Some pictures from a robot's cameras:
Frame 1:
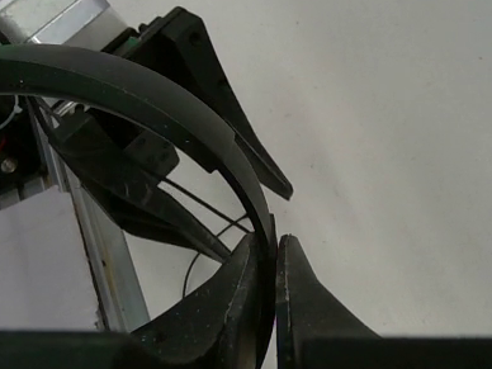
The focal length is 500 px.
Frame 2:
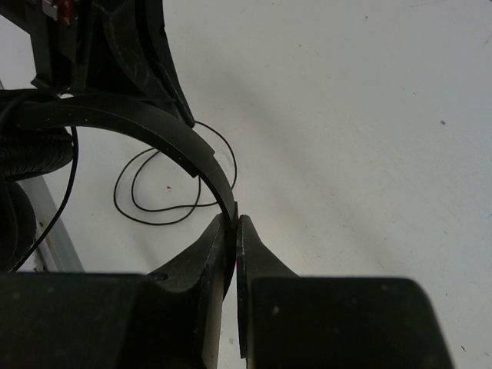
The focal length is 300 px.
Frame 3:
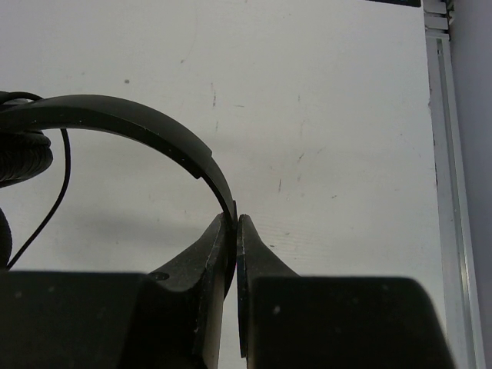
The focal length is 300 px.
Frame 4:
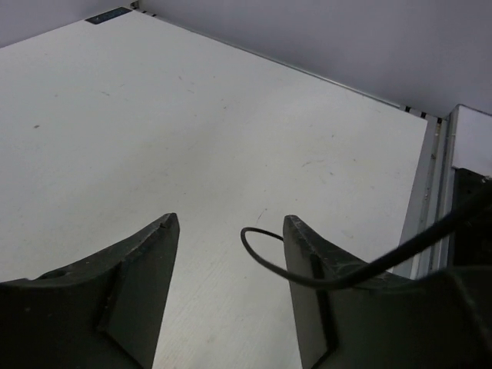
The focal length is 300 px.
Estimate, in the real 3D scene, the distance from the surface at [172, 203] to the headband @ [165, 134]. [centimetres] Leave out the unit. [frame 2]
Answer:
27.8
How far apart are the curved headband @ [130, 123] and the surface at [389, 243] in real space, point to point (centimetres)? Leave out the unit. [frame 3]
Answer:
31.5
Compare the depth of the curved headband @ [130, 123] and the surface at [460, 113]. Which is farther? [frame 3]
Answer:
surface at [460, 113]
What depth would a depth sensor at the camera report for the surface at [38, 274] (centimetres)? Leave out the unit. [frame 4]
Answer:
28.3
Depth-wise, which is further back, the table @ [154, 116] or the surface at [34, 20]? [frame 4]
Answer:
surface at [34, 20]
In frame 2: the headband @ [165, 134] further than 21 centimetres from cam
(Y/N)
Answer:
N.
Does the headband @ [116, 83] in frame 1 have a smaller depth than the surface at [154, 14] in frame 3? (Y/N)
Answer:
Y.
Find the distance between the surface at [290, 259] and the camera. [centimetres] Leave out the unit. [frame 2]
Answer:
34.4
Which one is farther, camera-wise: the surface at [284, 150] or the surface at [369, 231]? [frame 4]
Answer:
surface at [284, 150]
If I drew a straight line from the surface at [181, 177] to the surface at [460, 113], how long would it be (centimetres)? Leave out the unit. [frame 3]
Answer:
38.4
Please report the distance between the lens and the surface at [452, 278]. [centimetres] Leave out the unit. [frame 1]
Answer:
42.1
